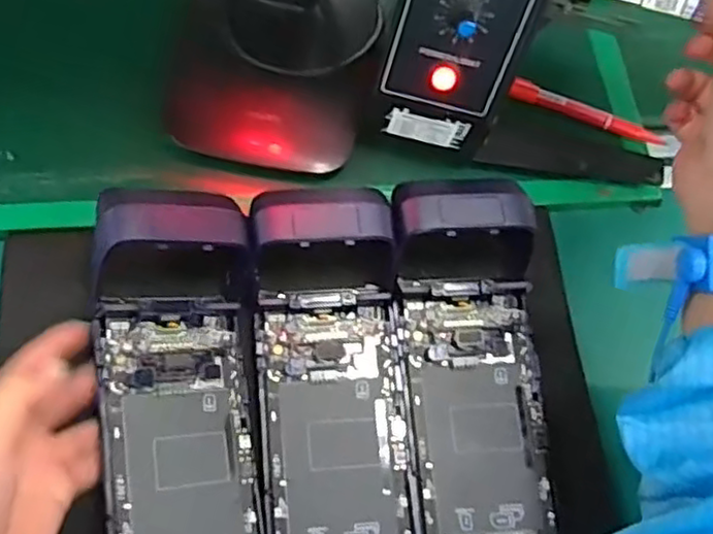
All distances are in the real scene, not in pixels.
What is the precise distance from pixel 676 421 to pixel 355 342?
164mm

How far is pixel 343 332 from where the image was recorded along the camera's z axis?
15.75 inches

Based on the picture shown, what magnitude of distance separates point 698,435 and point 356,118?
0.257 meters

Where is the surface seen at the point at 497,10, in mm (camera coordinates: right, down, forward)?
(70, -130, 362)

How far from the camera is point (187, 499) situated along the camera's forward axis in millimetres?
348

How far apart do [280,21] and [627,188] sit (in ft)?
0.827

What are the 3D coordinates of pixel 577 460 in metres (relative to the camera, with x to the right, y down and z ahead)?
(0.127, 0.113, 0.419)

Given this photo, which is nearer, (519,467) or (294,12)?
(519,467)

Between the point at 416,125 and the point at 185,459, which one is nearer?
the point at 185,459

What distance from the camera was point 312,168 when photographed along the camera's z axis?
440 mm

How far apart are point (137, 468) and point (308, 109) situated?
9.36 inches

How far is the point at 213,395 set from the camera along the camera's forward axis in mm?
371

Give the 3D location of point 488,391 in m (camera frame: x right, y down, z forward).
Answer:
(0.074, 0.071, 0.405)

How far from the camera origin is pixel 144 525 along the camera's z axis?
1.086 feet

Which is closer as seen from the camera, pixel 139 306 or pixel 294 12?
pixel 139 306

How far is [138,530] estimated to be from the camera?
32.8cm

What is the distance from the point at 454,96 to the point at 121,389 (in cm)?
23.9

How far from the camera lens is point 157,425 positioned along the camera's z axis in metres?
0.349

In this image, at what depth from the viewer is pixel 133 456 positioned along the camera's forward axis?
1.108 feet

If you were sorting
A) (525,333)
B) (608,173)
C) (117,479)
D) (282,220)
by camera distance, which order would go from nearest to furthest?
(117,479) < (282,220) < (525,333) < (608,173)

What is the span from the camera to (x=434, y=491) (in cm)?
38.3

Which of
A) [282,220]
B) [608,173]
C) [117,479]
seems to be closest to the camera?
[117,479]

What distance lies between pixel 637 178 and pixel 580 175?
1.54 inches
